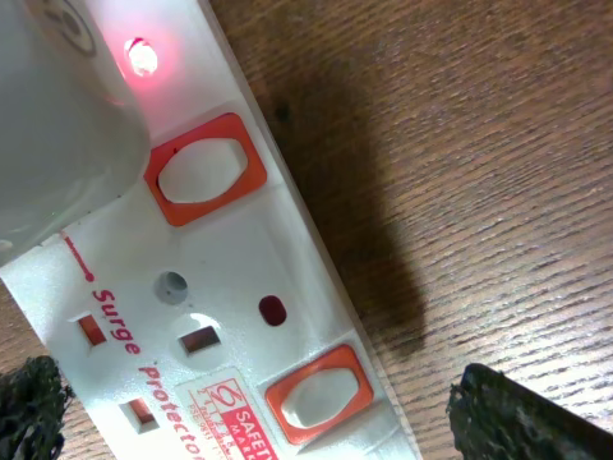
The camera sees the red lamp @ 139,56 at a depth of 7.2 cm.
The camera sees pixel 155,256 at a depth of 8.0 cm.
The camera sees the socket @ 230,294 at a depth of 8.3 cm.
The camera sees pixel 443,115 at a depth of 9.8 cm.
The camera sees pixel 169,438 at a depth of 9.1 cm.
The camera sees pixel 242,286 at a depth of 8.3 cm.
